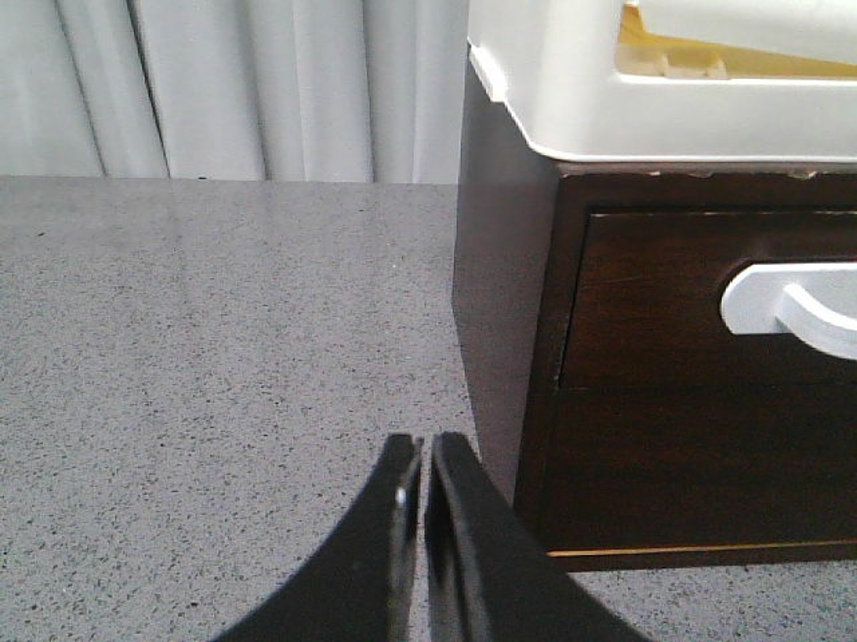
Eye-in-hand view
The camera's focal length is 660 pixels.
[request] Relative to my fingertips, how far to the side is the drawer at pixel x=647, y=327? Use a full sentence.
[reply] Measured sideways from the fingers, the position of the drawer at pixel x=647, y=327 is 0.086m right.
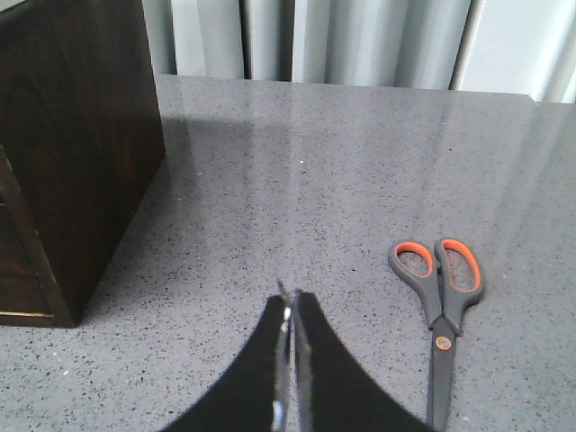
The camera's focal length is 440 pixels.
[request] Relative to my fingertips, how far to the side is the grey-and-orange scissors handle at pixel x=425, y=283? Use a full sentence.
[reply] Measured sideways from the fingers, the position of the grey-and-orange scissors handle at pixel x=425, y=283 is 0.112m right.
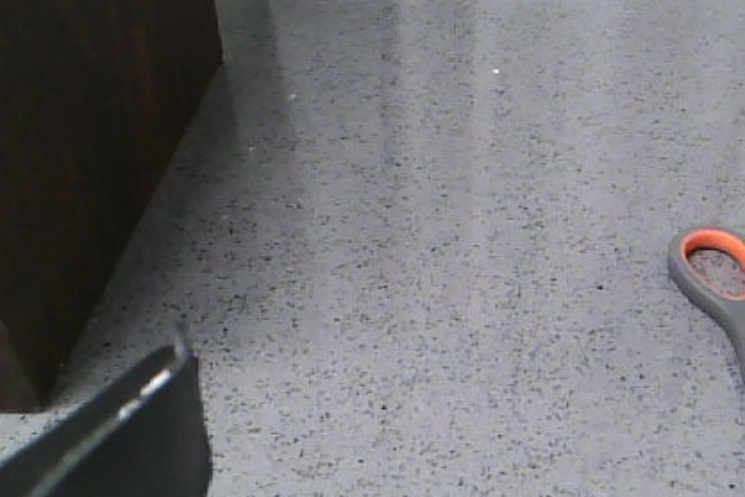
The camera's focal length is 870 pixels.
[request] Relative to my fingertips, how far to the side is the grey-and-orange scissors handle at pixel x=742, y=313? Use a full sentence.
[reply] Measured sideways from the fingers, the position of the grey-and-orange scissors handle at pixel x=742, y=313 is 0.104m right.
